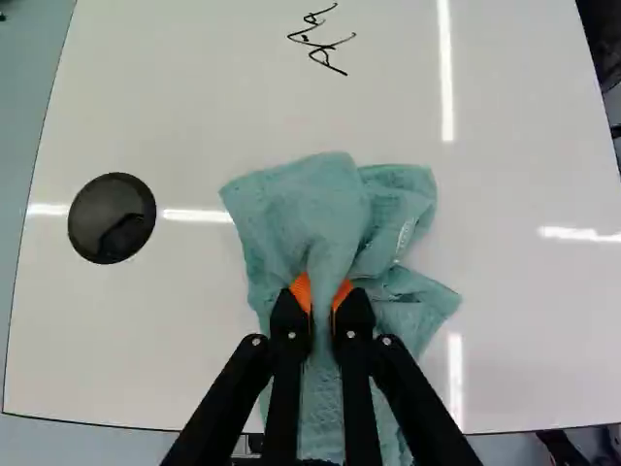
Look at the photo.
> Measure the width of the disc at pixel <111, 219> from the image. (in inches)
Maybe 3.5 inches.
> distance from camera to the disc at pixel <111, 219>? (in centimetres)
Depth: 22.1 centimetres.
